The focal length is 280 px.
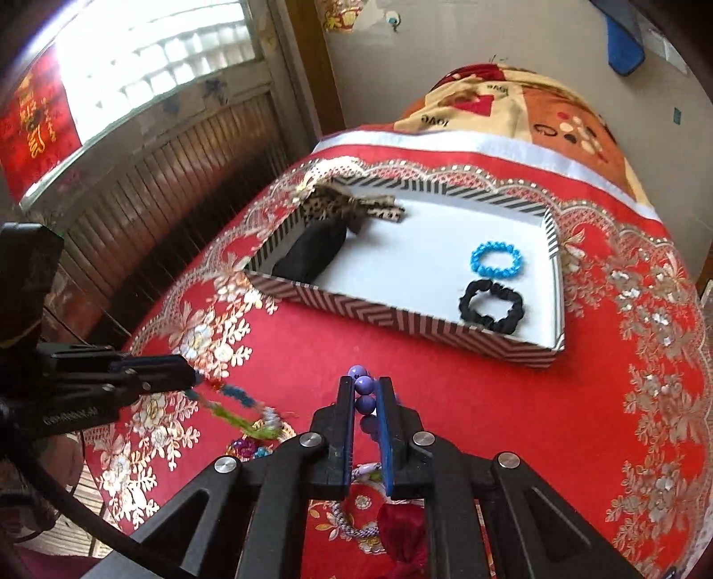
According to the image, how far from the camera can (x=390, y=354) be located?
239mm

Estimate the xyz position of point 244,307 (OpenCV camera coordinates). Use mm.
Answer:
(-135, -10, 307)

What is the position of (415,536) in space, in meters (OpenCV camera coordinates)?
(0.037, 0.142, 0.133)

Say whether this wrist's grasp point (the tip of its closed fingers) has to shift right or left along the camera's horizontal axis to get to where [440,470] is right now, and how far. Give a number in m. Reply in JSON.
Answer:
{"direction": "right", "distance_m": 0.022}

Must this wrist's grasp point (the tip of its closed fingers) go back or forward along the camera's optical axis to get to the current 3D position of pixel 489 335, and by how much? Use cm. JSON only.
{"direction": "forward", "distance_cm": 6.5}

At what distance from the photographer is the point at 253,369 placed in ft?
0.832

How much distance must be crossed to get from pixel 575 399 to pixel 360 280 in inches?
9.75

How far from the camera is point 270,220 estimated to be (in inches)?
16.50

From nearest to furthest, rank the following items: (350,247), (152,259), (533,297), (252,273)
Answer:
(533,297), (252,273), (350,247), (152,259)

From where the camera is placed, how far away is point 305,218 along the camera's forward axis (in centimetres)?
36.4

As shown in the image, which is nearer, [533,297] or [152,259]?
[533,297]

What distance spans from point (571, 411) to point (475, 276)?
0.170 m

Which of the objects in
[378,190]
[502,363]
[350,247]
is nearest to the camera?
[502,363]

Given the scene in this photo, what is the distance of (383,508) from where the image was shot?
143mm

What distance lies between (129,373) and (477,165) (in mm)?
473

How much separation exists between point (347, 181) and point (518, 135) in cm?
31.1

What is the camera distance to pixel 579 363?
19.3 cm

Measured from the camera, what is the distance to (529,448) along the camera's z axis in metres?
0.166

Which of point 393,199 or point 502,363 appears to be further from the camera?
point 393,199

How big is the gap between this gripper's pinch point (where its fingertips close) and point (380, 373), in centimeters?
10.2

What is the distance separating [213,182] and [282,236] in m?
0.339

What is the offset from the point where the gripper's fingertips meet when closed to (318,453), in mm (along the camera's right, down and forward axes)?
(-13, 6, -53)

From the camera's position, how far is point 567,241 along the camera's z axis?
285 millimetres

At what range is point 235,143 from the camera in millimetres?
506

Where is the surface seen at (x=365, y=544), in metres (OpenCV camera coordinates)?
(0.005, 0.164, 0.147)

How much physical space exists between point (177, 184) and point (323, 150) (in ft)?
1.018

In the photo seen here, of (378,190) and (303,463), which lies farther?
(378,190)
